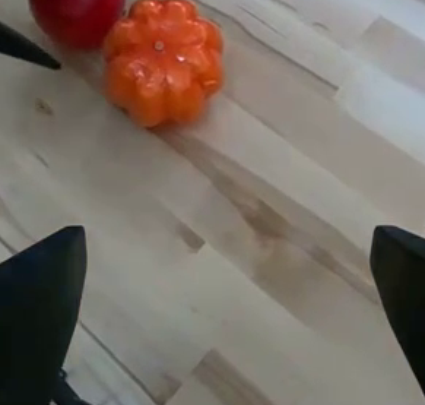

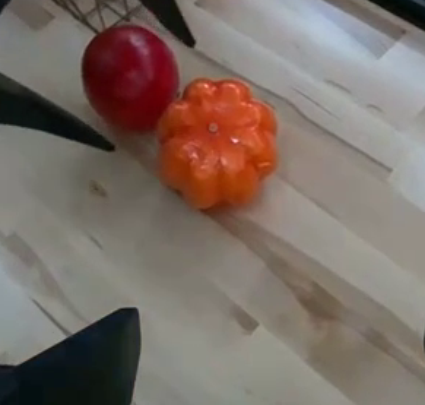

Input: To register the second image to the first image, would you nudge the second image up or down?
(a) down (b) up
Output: b
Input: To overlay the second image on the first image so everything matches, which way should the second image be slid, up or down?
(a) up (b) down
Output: a
